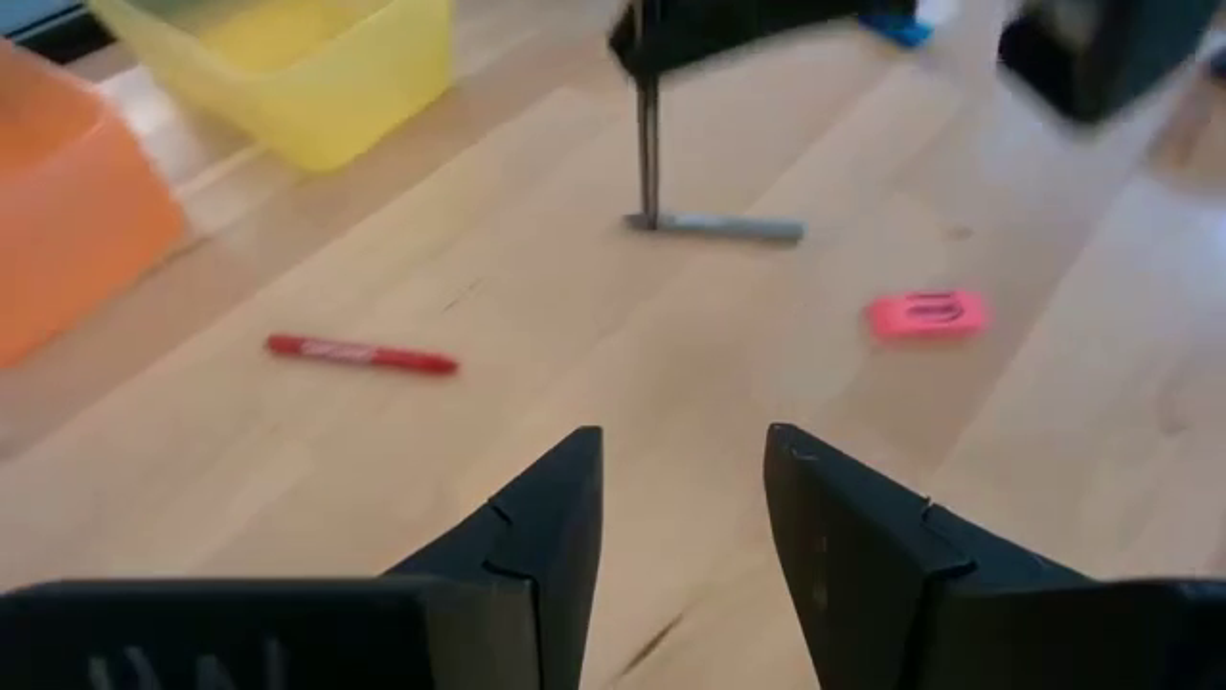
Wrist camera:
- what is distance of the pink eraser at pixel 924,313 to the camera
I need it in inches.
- 11.3 inches
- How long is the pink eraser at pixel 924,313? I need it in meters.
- 0.054 meters
